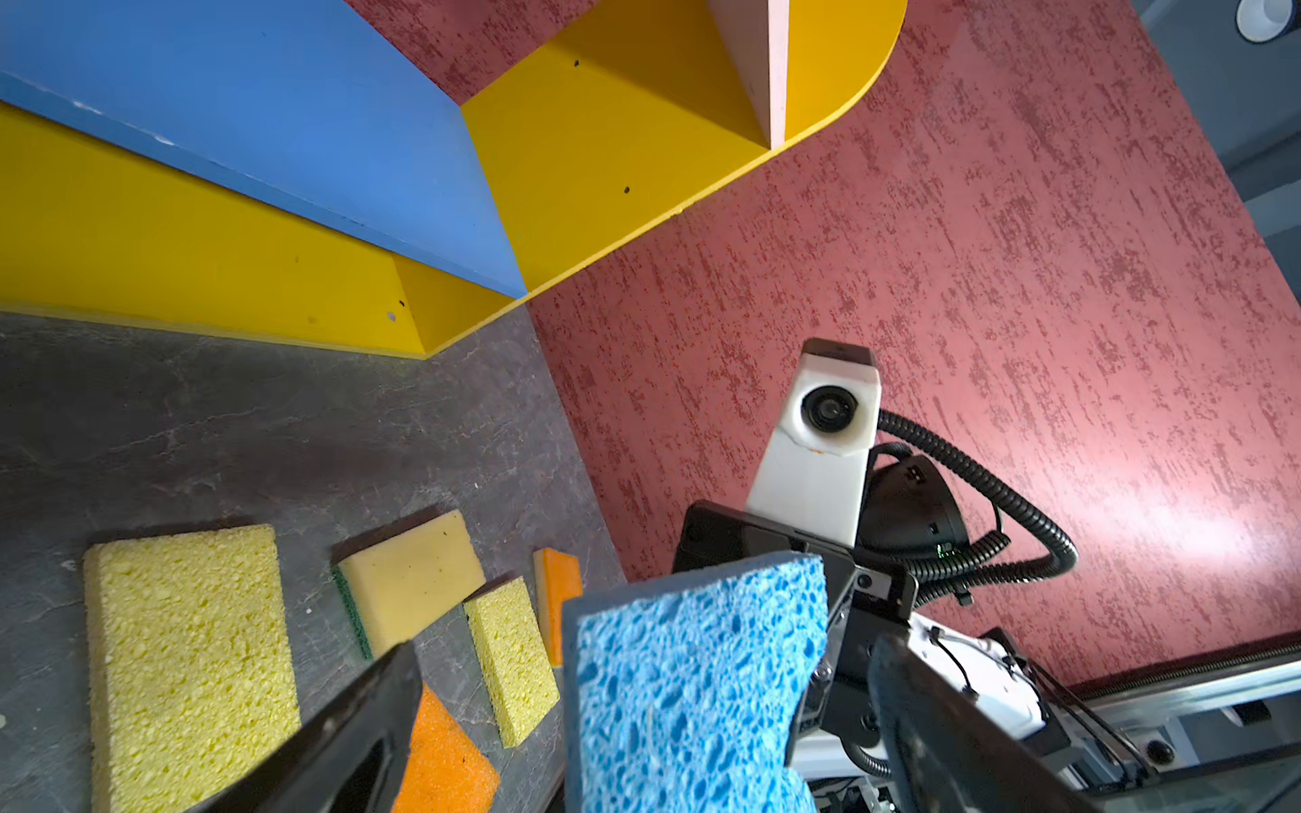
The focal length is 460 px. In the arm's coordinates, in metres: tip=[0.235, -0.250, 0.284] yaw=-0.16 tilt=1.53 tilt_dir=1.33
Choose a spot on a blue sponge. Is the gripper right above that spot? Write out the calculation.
Blue sponge: pixel (693, 653)
Going straight down, the gripper lands at: (630, 672)
Offset right in the picture ~ 0.011 m
Offset up in the picture ~ 0.007 m
Picture right, in the arm's axes = (cos(yaw), sin(yaw)) = (cos(-0.16), sin(-0.16)) = (0.987, -0.159)
Picture up, in the arm's axes = (-sin(yaw), cos(yaw)) = (0.159, 0.987)
Move = offset right * picture right + offset up * picture up = 0.011 * (0.987, -0.159) + 0.007 * (0.159, 0.987) = (0.012, 0.005) m
Target = tip + move = (0.235, -0.250) + (0.012, 0.005) = (0.247, -0.245) m
Distance to move = sqrt(0.012**2 + 0.005**2) = 0.013 m
Lined up (within 0.02 m)? 0.013 < 0.02, so yes
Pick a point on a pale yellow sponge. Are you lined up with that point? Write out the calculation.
Pale yellow sponge: pixel (503, 624)
Going straight down, the gripper lands at: (630, 672)
Offset right in the picture ~ 0.202 m, ignoring height (the point only appears left of the landing spot because of the viewpoint)
Offset up in the picture ~ 0.211 m
Picture right, in the arm's axes = (cos(yaw), sin(yaw)) = (cos(-0.16), sin(-0.16)) = (0.987, -0.159)
Picture up, in the arm's axes = (-sin(yaw), cos(yaw)) = (0.159, 0.987)
Move = offset right * picture right + offset up * picture up = 0.202 * (0.987, -0.159) + 0.211 * (0.159, 0.987) = (0.233, 0.176) m
Target = tip + move = (0.235, -0.250) + (0.233, 0.176) = (0.468, -0.074) m
Distance to move = sqrt(0.233**2 + 0.176**2) = 0.292 m
Lined up (within 0.02 m)? 0.292 >= 0.02, so no
